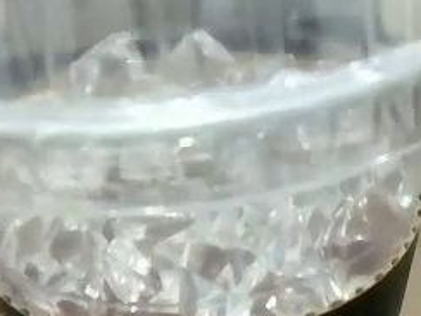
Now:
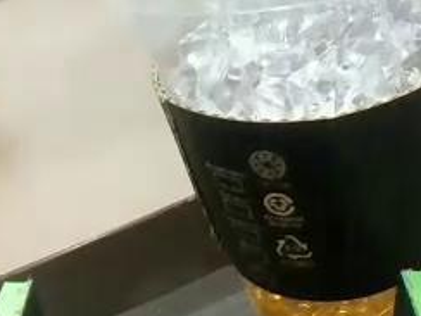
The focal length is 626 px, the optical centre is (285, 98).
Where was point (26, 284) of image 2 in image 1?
out of view
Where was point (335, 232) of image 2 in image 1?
moved
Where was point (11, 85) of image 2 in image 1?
out of view
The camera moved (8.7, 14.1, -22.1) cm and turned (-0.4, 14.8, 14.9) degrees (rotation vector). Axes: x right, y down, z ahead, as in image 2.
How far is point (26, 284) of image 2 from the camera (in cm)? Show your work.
Match in image 1: out of view, so can't triangulate
Depth: about 12.7 cm
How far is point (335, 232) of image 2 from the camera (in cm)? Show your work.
Match in image 1: it moved, so can't triangulate
Depth: about 13.8 cm
